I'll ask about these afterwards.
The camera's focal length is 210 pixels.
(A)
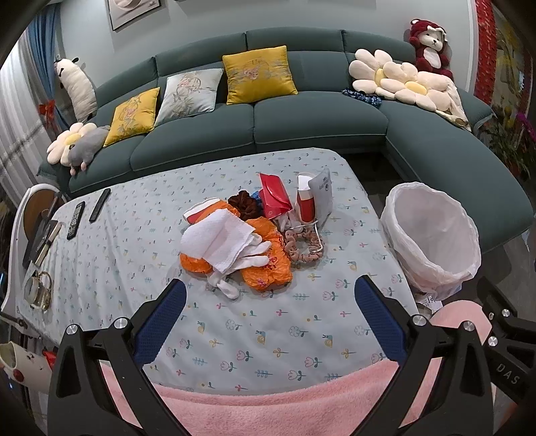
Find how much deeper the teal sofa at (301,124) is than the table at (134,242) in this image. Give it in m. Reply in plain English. Roughly 0.46 m farther from the camera.
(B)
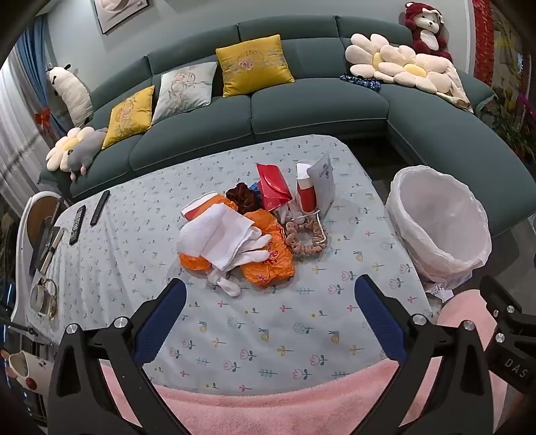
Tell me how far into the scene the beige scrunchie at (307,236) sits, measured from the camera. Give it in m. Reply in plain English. It's 0.34 m away.
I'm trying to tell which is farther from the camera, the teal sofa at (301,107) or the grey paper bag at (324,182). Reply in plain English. The teal sofa is more distant.
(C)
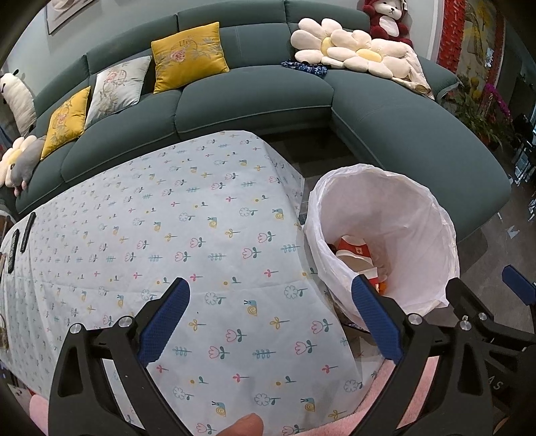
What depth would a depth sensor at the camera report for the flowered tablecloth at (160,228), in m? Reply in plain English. It's 0.29 m away.
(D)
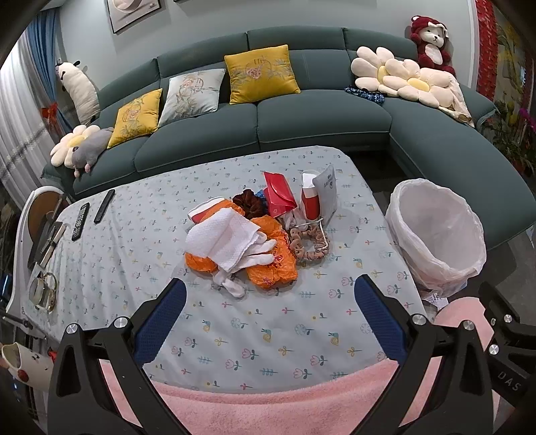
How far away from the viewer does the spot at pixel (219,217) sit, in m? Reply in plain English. Looks like 0.33 m.
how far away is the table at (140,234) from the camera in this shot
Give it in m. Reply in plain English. Looks like 0.43 m.
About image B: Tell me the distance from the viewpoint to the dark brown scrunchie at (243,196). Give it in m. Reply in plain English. Roughly 0.39 m from the viewpoint.
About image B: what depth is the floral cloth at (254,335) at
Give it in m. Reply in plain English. Approximately 0.26 m.
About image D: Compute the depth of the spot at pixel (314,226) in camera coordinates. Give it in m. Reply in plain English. Maybe 0.37 m.
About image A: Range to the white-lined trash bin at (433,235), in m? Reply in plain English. 0.43 m, roughly.
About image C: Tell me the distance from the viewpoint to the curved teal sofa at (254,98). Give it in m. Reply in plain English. Approximately 0.72 m.
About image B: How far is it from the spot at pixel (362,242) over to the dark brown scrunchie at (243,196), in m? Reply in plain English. Roughly 0.23 m in a straight line.
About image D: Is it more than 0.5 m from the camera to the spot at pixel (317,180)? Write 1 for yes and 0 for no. 0
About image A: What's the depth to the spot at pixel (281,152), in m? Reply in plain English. Somewhere near 0.58 m.
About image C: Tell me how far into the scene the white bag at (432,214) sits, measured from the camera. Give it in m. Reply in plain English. The camera is 0.27 m from the white bag at (432,214).
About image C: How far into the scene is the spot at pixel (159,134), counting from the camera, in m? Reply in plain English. About 0.70 m.
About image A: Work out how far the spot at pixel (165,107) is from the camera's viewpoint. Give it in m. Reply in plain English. The camera is 1.03 m from the spot at pixel (165,107).
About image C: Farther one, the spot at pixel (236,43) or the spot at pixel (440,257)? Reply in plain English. The spot at pixel (236,43) is deeper.
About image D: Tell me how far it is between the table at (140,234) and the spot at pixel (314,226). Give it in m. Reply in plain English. 0.40 m
